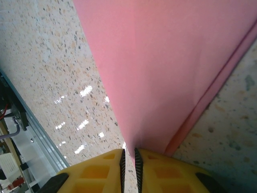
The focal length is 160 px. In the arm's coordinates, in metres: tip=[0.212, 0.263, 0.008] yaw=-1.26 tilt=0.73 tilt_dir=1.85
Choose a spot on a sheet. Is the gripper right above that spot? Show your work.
Sheet: pixel (168, 72)
Going straight down, the gripper lands at: (134, 153)
Offset right in the picture: about 0.017 m
Offset up in the picture: about 0.053 m
Picture right, in the arm's axes = (cos(yaw), sin(yaw)) = (cos(-1.26), sin(-1.26)) = (0.306, -0.952)
Picture up, in the arm's axes = (-sin(yaw), cos(yaw)) = (0.952, 0.306)
Move = offset right * picture right + offset up * picture up = 0.017 * (0.306, -0.952) + 0.053 * (0.952, 0.306) = (0.056, 0.000) m
Goal = tip + move = (0.212, 0.263) + (0.056, 0.000) = (0.268, 0.263) m
Distance to move = sqrt(0.056^2 + 0.000^2) = 0.056 m
Lined up (within 0.02 m)? 0.056 >= 0.02, so no
